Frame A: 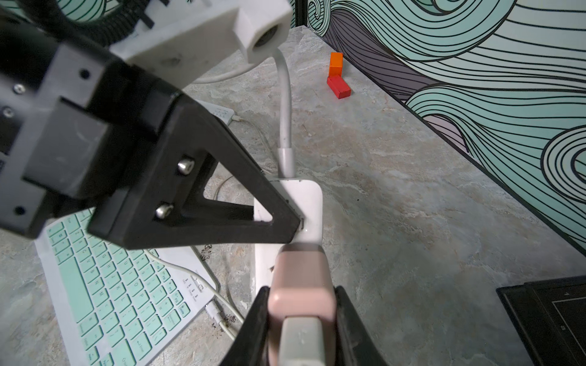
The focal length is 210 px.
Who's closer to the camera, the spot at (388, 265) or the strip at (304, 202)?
the strip at (304, 202)
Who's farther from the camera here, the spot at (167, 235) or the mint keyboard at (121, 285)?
the mint keyboard at (121, 285)
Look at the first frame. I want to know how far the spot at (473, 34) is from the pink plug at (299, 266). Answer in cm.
43.7 centimeters
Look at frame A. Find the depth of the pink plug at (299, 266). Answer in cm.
9.6 centimeters
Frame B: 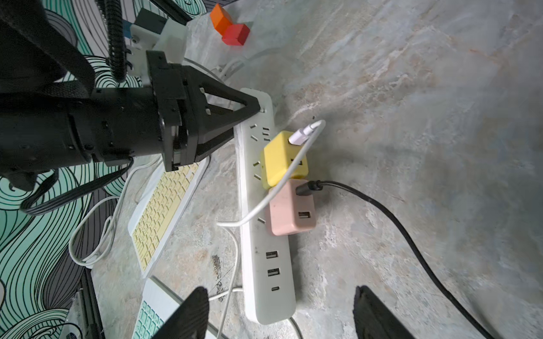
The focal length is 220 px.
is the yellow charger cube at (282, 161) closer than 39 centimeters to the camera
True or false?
true
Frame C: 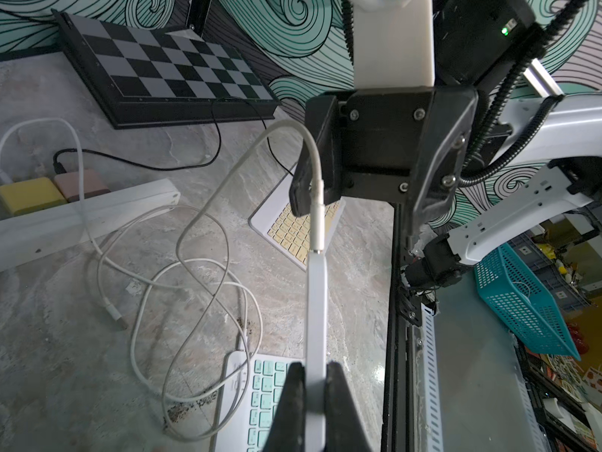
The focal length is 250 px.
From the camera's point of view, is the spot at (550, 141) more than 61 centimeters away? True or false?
false
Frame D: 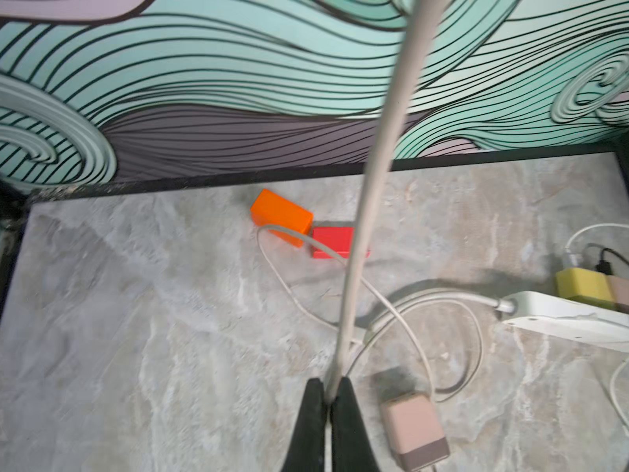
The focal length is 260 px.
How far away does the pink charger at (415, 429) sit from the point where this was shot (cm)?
20.9 centimeters
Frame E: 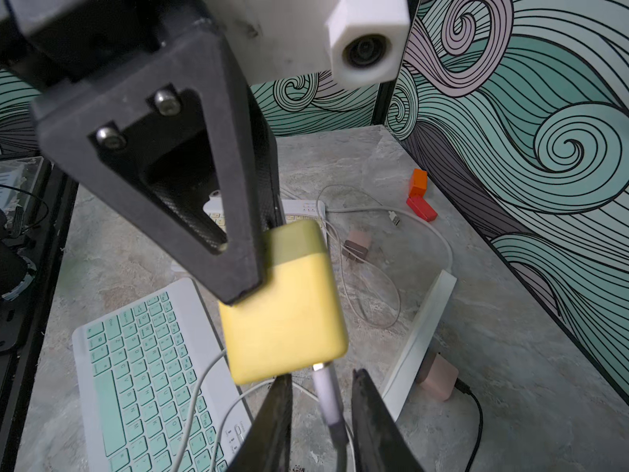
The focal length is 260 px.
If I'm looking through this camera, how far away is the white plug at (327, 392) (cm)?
9.3 centimeters
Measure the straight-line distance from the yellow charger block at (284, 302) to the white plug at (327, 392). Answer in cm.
3.3 centimeters
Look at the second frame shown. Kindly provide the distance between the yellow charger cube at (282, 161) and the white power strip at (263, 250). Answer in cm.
7.5 centimeters
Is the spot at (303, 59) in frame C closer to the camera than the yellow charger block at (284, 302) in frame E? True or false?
false
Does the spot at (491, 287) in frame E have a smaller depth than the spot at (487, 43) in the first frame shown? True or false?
false
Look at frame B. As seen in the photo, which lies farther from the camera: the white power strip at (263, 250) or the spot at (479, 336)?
the white power strip at (263, 250)
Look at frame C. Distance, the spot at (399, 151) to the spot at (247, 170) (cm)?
36.9 centimeters
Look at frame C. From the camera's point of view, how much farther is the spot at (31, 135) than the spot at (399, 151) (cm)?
15.3 centimeters
